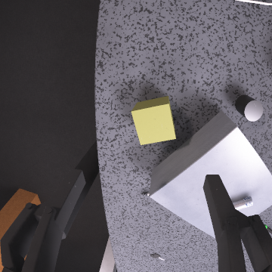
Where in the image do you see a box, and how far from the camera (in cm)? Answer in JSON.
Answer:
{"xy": [213, 157], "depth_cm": 18.8}

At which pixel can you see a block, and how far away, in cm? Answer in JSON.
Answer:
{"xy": [153, 120], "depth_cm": 20.2}

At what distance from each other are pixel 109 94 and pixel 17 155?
1.618m

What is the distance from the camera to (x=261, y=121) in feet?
0.721

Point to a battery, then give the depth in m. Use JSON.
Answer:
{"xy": [243, 203], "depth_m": 0.197}

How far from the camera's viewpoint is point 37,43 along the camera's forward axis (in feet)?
3.132

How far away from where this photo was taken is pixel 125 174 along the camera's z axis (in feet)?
0.978

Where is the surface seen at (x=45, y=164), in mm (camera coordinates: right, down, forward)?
(-801, 243, 1375)

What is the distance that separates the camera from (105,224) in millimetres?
1592

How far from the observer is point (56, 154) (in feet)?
4.269

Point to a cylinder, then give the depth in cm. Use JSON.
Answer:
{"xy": [248, 107], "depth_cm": 18.4}

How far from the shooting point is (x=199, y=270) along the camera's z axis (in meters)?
0.445

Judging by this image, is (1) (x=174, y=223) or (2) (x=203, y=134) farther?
(1) (x=174, y=223)

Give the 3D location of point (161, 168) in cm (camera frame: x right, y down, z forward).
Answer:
(3.9, 4.9, 25.8)

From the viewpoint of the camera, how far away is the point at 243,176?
0.631 feet

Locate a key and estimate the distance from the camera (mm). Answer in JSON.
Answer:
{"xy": [156, 256], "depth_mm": 410}

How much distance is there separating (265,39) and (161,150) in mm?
234

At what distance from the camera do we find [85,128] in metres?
1.160

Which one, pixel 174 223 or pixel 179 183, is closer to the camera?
pixel 179 183

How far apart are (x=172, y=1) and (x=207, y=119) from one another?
0.174 m

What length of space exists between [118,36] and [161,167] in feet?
0.654
